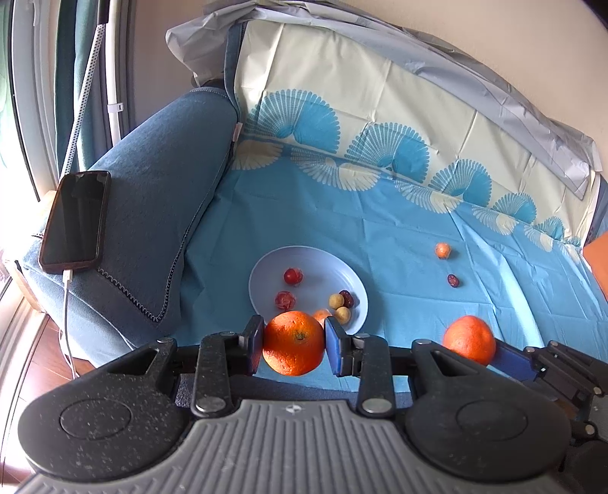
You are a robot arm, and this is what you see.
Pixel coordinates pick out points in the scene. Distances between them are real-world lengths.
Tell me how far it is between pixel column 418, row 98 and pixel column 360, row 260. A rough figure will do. Looks like 51 cm.
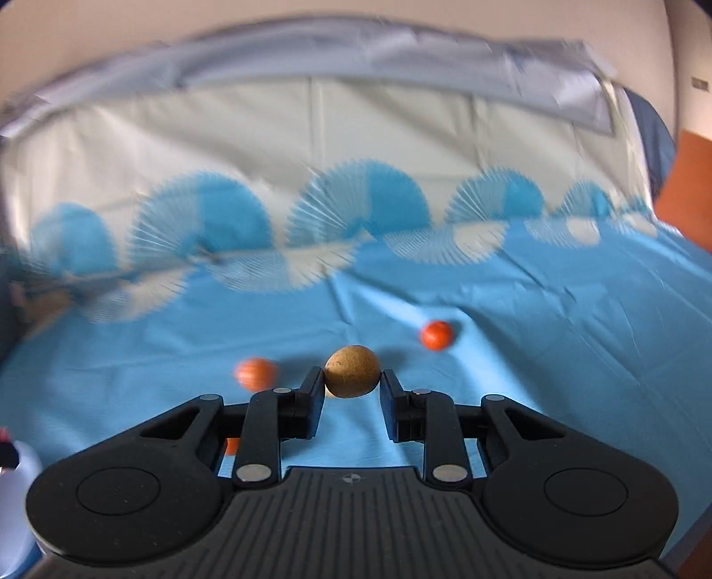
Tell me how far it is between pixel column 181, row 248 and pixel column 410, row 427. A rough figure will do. Looks like 55 cm.
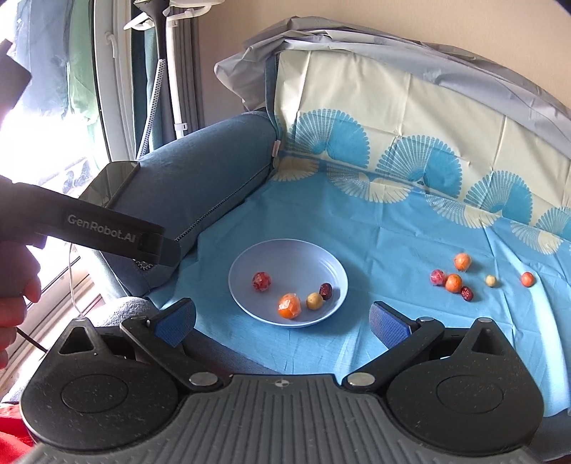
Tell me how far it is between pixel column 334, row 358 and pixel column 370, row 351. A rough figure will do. Looks like 6 cm.
